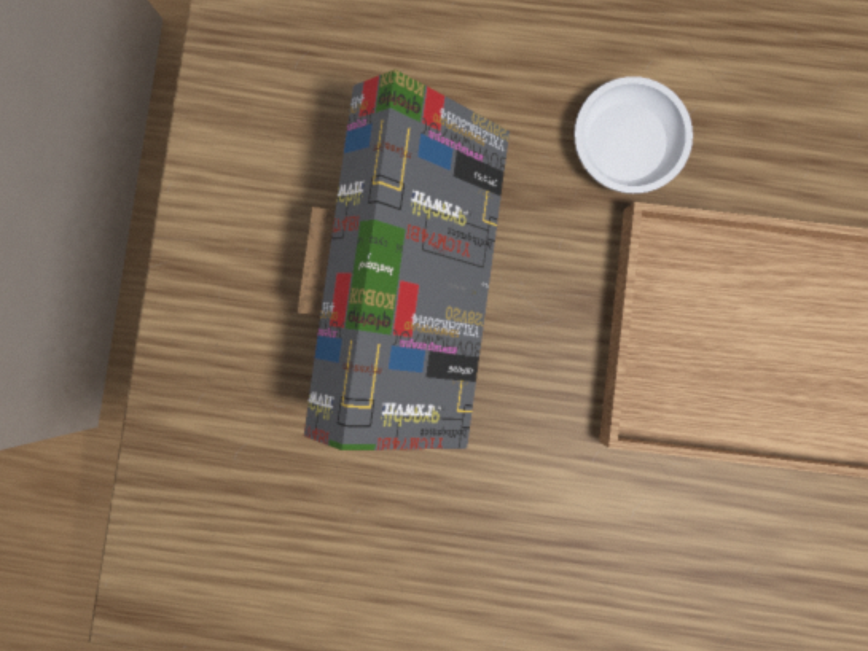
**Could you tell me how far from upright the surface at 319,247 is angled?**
90 degrees

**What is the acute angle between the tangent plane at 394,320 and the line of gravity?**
47 degrees

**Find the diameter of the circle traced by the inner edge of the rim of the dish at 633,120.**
6 cm

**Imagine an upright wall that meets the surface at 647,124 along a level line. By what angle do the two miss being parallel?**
90 degrees

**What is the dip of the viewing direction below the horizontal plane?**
88 degrees

